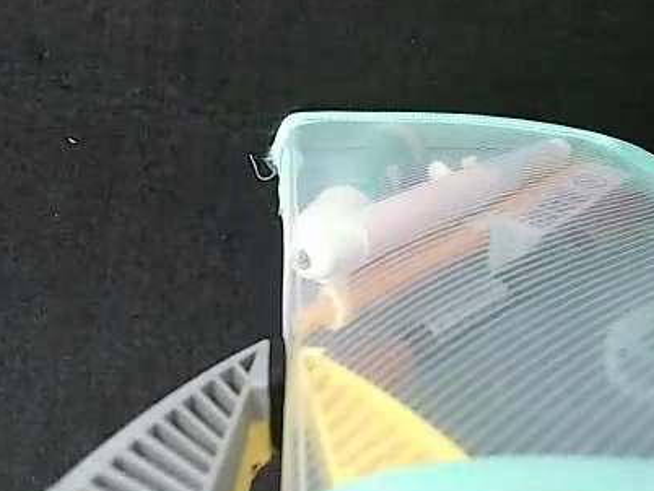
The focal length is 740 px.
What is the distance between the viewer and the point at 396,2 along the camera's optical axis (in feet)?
0.754

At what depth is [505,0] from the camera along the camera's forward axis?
0.231 meters

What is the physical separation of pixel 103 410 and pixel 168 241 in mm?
63

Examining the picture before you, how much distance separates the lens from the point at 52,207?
9.40 inches

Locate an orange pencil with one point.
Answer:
(415,273)

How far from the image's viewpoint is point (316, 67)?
233mm

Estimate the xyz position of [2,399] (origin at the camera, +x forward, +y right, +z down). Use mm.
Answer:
(249, -110, 52)

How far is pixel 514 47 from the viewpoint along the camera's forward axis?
23.4cm

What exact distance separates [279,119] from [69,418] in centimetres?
12.4

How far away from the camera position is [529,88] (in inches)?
9.31

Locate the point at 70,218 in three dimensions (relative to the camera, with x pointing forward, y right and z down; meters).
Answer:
(0.240, -0.083, -0.009)

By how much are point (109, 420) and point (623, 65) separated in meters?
0.205

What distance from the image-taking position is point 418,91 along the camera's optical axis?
23.6 centimetres

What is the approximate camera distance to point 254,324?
247 mm

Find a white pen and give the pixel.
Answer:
(350,231)

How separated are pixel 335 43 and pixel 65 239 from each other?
0.108 metres
